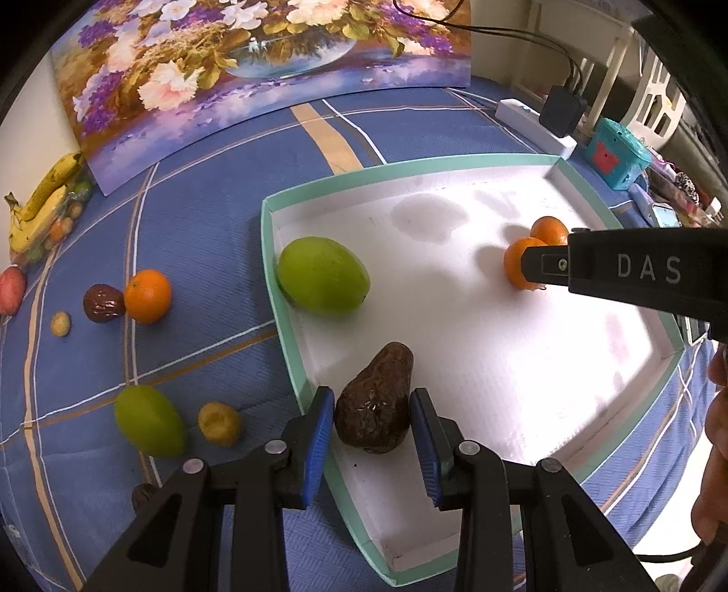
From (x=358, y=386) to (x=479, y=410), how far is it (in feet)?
0.23

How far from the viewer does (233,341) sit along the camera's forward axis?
0.15m

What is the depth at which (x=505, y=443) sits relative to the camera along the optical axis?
0.13m

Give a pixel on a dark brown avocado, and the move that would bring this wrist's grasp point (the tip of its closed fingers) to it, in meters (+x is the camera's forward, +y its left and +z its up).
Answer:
(375,410), offset (-0.022, -0.003, -0.001)

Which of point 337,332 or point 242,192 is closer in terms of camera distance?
point 337,332

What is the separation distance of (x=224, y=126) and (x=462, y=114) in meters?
0.30

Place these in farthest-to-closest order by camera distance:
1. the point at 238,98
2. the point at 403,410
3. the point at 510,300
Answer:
the point at 238,98 > the point at 510,300 > the point at 403,410

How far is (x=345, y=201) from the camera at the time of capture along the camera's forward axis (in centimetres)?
18.5

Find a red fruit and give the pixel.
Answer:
(10, 290)

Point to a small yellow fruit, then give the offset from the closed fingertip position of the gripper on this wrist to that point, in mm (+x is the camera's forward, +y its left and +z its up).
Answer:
(219, 422), offset (-14, 72, -15)

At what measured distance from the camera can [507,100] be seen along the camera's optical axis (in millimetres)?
256

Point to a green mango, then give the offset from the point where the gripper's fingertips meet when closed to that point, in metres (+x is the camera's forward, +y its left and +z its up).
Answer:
(323, 275), offset (0.001, 0.021, 0.056)

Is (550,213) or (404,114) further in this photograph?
(404,114)

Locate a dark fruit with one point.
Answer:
(103, 303)

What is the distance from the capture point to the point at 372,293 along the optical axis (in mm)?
164

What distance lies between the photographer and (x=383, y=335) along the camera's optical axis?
0.15 meters

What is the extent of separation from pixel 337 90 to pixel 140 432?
41.1 cm

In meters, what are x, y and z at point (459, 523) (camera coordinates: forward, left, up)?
(0.113, -0.049, -0.108)

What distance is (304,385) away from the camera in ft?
0.41

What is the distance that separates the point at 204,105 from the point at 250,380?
33.3 cm

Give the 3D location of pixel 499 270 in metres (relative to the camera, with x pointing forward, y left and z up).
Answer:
(0.172, -0.089, 0.034)

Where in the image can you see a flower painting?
(255, 68)

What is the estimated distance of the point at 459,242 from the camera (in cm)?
18.0
